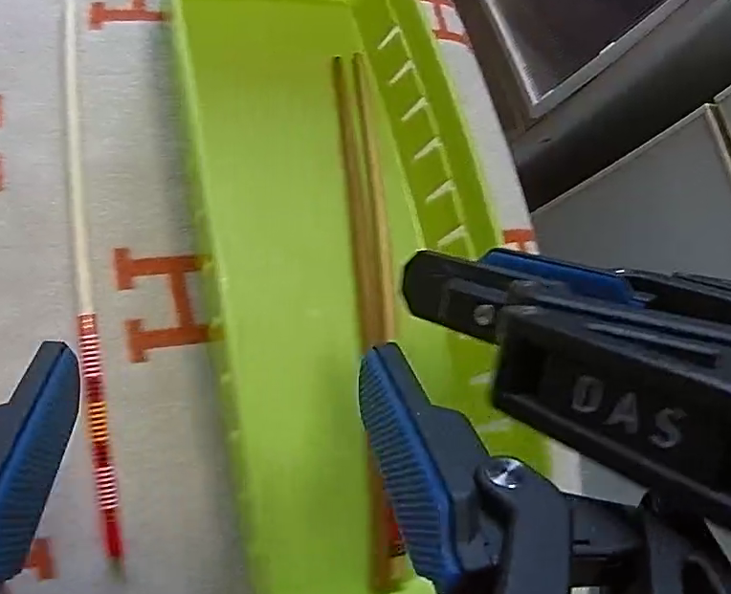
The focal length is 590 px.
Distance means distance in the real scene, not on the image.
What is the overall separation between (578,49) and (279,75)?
1.581 feet

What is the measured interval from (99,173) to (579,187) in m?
0.586

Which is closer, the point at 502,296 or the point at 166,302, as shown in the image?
the point at 502,296

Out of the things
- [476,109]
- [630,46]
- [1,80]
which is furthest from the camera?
[630,46]

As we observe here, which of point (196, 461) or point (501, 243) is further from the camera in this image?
point (501, 243)

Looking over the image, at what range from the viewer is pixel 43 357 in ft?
0.339

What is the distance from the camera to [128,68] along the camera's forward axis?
0.739 ft

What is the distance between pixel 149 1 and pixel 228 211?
11.3 cm

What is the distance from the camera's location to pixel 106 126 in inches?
8.47

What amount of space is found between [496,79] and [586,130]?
140 millimetres

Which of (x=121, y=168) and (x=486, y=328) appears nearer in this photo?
(x=486, y=328)

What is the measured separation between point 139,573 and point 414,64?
0.241 meters

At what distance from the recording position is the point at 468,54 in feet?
1.056

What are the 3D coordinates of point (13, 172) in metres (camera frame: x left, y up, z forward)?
(0.134, 0.046, 0.193)

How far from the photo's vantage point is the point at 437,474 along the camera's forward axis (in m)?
0.089

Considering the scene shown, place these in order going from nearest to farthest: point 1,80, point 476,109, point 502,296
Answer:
point 502,296 → point 1,80 → point 476,109

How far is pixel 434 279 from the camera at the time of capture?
0.160 metres

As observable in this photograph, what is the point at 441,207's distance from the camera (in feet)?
0.838

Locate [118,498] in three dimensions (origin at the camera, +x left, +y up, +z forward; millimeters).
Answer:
(83, -75, 188)

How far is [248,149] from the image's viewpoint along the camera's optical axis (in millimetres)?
239

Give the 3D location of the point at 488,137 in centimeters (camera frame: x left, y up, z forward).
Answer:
(-7.0, 8.3, 30.9)

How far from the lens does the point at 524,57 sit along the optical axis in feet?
2.198

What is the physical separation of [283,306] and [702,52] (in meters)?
0.527
